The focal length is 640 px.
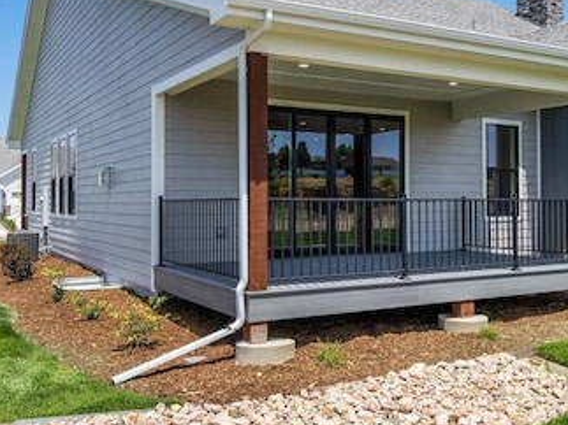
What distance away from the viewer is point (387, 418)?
4.67m

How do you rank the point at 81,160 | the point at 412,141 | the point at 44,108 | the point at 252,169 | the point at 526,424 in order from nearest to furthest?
the point at 526,424, the point at 252,169, the point at 412,141, the point at 81,160, the point at 44,108

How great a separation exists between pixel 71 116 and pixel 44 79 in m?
2.91

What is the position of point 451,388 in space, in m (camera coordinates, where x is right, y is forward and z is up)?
(1.39, 5.20, -1.47)

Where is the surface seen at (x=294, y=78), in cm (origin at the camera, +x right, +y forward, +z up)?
(16, 853, 180)

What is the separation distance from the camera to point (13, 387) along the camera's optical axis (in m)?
5.68

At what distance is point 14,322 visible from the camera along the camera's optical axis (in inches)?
337

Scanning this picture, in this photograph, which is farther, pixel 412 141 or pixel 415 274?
pixel 412 141

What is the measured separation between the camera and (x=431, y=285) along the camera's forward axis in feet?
22.4

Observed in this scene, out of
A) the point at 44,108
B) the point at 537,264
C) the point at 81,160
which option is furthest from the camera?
the point at 44,108

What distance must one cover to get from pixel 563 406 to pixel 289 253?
16.5 ft

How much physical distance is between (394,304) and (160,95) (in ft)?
13.8

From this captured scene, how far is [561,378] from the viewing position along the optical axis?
17.7 feet

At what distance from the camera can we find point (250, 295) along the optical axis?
5935 mm

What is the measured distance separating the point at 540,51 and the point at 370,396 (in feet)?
14.9

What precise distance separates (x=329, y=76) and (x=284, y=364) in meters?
3.96

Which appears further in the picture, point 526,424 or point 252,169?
point 252,169

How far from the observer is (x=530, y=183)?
11.0m

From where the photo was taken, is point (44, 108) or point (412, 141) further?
point (44, 108)

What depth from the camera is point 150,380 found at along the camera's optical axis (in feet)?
19.1

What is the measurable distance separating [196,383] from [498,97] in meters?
6.40

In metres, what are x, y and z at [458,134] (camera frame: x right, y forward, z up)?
(2.92, 10.43, 1.31)

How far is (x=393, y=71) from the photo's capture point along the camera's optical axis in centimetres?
660
